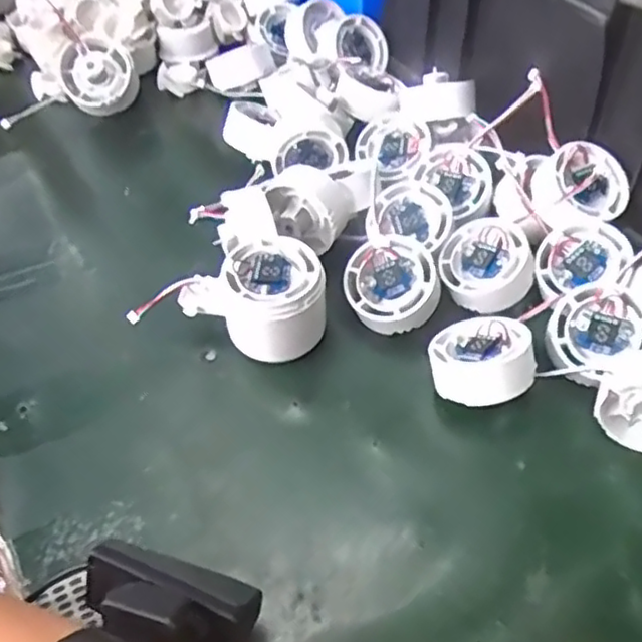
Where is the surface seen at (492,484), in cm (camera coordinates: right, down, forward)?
(8.8, 8.4, 34.0)

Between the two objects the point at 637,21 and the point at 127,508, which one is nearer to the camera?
the point at 127,508

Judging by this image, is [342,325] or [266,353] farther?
[342,325]

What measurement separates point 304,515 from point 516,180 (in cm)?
25.7

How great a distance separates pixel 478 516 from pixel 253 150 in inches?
12.47

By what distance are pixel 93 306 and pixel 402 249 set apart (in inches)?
7.61

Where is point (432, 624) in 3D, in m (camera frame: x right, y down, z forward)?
(0.049, 0.134, 0.291)

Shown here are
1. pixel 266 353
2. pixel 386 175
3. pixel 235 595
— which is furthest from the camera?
pixel 386 175

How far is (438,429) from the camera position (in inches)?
14.30

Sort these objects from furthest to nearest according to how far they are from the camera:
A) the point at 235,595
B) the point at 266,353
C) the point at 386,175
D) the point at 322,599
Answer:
1. the point at 386,175
2. the point at 266,353
3. the point at 322,599
4. the point at 235,595

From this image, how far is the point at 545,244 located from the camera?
41.7 cm

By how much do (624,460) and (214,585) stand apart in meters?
0.230

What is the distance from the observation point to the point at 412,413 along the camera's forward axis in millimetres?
369

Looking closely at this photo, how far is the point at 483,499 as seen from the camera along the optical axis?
33.5 cm

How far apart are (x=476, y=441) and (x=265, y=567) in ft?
0.425

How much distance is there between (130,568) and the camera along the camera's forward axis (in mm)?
272

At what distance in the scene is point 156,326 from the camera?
0.400 metres

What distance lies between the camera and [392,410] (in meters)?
0.371

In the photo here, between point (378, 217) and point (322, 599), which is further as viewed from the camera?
point (378, 217)

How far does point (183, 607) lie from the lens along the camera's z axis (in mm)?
249

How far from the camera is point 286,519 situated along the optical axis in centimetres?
33.6

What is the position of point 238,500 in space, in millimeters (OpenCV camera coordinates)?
(-43, 93, 343)

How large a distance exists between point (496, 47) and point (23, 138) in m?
0.381
